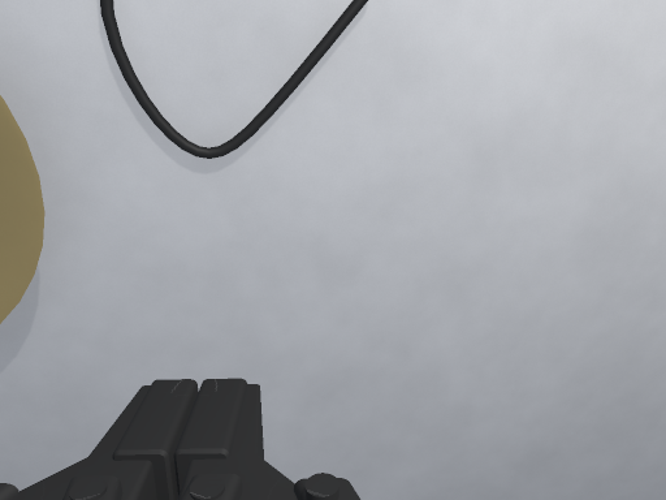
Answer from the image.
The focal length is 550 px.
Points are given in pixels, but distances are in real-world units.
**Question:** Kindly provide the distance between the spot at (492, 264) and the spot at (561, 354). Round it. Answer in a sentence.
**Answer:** In the real scene, the spot at (492, 264) and the spot at (561, 354) are separated by 11 cm, point to point.

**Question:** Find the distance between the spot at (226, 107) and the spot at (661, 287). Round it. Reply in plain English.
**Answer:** Straight-line distance, the spot at (226, 107) to the spot at (661, 287): 33 cm.

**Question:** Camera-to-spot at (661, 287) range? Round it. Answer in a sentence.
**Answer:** In this image, the depth of the spot at (661, 287) is roughly 40 cm.

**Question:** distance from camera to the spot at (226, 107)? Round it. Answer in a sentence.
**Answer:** From where the picture was taken, the spot at (226, 107) is about 28 cm away.

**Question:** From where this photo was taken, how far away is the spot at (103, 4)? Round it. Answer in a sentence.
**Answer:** The spot at (103, 4) has a depth from the camera of 25 cm.

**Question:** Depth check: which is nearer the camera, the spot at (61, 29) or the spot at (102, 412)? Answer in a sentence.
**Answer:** In the comparison between the spot at (61, 29) and the spot at (102, 412), the closer to the camera is the spot at (61, 29).

